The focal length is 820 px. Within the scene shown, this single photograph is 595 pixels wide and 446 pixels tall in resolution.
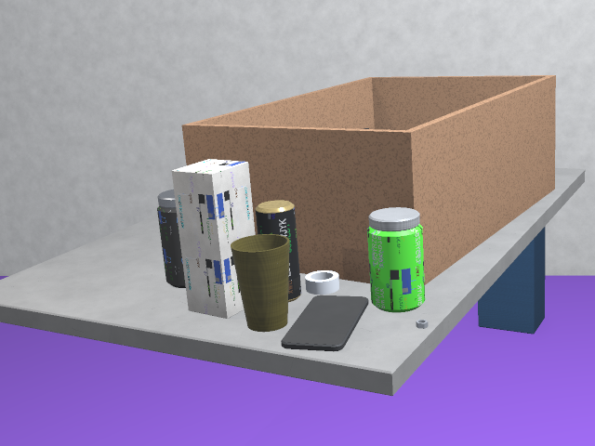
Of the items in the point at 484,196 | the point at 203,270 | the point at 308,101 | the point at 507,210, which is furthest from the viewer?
the point at 308,101

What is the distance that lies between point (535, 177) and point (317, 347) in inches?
28.08

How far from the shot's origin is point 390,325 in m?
1.020

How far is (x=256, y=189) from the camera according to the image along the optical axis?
4.074ft

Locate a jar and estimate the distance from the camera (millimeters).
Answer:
[396, 259], 1033 millimeters

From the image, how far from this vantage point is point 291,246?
110.4cm

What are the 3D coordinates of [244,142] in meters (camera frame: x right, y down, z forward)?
(-0.079, -0.120, 1.230)

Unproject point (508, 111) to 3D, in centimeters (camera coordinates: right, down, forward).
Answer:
(34.7, -18.3, 135.2)

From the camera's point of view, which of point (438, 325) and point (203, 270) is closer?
point (438, 325)

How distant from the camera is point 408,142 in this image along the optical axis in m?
1.075

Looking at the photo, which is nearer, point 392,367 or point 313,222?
point 392,367

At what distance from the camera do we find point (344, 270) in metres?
1.189

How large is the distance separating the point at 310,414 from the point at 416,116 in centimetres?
122.0

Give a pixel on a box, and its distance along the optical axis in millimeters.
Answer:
(213, 231), 1054 millimeters

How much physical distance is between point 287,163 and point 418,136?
0.678 ft

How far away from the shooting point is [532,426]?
7.919 feet

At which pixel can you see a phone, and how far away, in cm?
[325,323], 102.1 cm

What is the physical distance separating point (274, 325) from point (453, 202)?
1.138 feet

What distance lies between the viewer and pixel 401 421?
2.503 m

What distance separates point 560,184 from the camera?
5.352 ft
